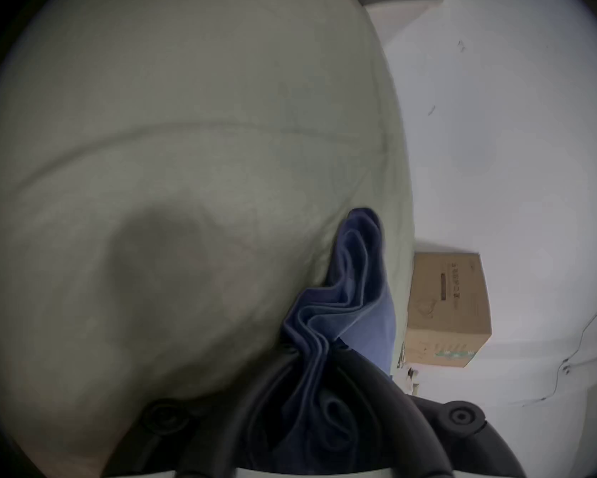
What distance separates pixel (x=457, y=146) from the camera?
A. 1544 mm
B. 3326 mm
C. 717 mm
C
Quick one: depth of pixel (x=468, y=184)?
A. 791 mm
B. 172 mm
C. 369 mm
A
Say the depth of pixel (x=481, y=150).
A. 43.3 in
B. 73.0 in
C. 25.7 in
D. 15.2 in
C
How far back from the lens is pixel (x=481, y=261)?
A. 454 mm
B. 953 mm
B
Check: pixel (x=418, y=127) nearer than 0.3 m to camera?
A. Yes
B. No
B
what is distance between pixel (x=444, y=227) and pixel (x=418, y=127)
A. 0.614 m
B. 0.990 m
A
